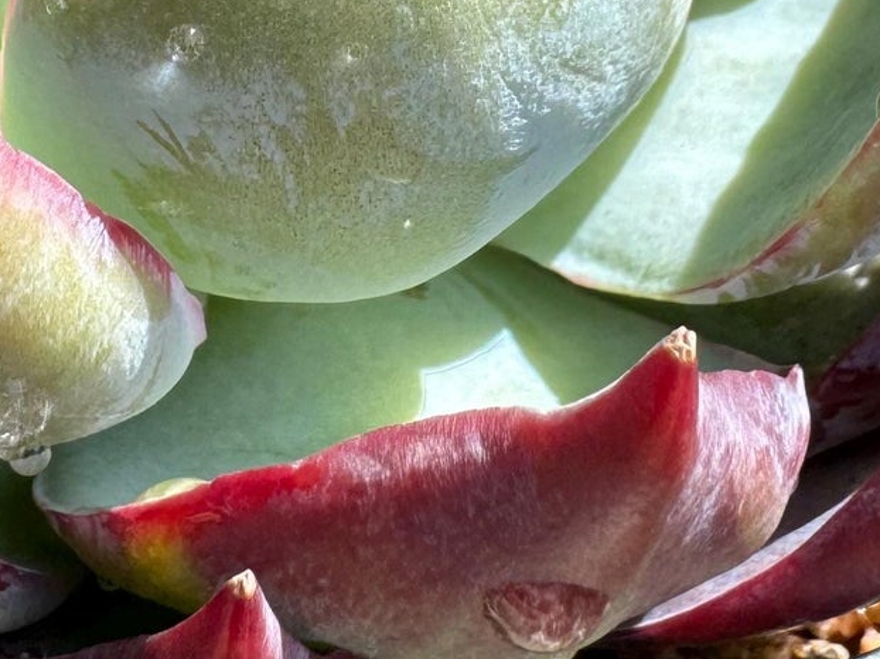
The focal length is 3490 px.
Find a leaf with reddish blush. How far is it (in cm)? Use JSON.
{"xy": [440, 468], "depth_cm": 16.4}
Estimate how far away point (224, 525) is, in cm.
16.8
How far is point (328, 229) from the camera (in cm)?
17.2
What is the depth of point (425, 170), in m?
0.170
